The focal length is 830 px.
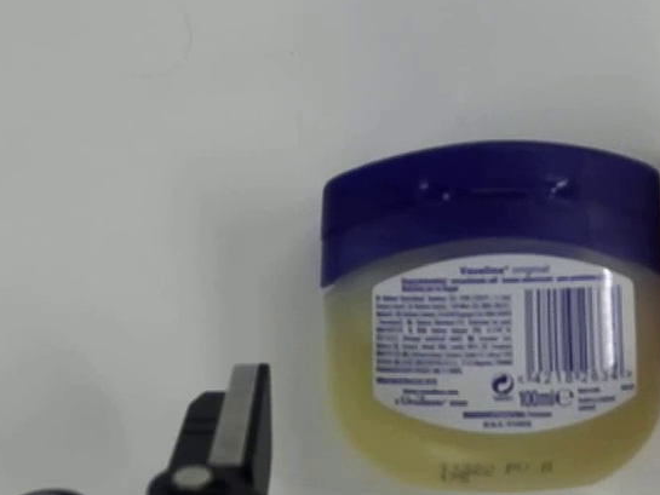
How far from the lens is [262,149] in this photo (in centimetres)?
20.7

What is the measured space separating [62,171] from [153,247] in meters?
0.030

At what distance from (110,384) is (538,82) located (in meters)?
0.129

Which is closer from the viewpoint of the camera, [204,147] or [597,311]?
[597,311]

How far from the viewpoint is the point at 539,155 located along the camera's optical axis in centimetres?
15.9

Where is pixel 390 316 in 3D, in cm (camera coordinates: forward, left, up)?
(16.3, -1.2, -1.4)

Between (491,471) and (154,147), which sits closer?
(491,471)

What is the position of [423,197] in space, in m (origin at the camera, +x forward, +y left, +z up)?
(0.161, -0.018, 0.010)

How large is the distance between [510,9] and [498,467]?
0.110 m

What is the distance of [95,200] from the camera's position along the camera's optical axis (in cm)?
20.9

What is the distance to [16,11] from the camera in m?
0.211

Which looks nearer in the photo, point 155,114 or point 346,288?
point 346,288

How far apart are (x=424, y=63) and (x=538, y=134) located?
33mm

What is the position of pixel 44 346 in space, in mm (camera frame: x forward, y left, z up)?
(209, 73, -25)

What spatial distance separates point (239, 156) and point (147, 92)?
28 mm

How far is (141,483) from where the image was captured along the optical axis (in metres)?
0.207

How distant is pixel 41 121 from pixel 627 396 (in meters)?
0.152

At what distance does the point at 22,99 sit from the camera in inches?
8.29

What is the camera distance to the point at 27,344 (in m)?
0.209

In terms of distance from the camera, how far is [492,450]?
6.25 inches

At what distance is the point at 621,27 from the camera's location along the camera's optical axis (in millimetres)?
202
